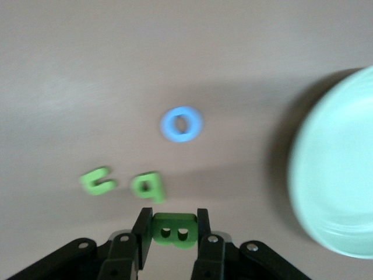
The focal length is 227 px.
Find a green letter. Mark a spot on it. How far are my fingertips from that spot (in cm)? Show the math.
Where the fingertips would meet: pixel (174, 228), depth ~ 16.4 cm
Green letter: pixel (173, 230), depth ~ 14.7 cm
Forward = object depth - fingertip depth = 14.7 - 16.4 = -1.7 cm
Right of the fingertips ~ 0.1 cm
Down from the fingertips ~ -0.5 cm
Straight-line distance = sqrt(forward**2 + right**2 + down**2) = sqrt((-1.7)**2 + 0.1**2 + (-0.5)**2) = 1.8 cm
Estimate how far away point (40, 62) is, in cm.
19.6
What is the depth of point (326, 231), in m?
0.234
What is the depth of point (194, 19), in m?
0.201
